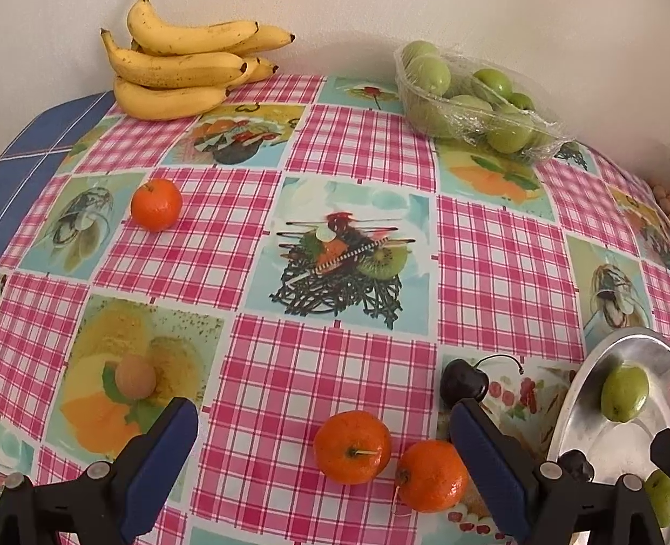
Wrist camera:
Which lies at the greater depth: the dark cherry near (463, 385) or the point at (442, 469)? Answer: the dark cherry near (463, 385)
Find the difference in distance from the camera, the point at (142, 231) versus the point at (306, 411). I need it in cm. Answer: around 6.3cm
Range to the small brown fruit near (135, 379), in cm? Answer: around 15.1cm
From this vantage point, how far off is the point at (555, 415), in cm? Answer: around 16.5cm
For this image, determine the depth of the point at (507, 129). I need it in cm. Answer: around 26.1cm
Please report the distance between the lens and the point at (472, 486). I need it in cm. Answer: around 14.4cm
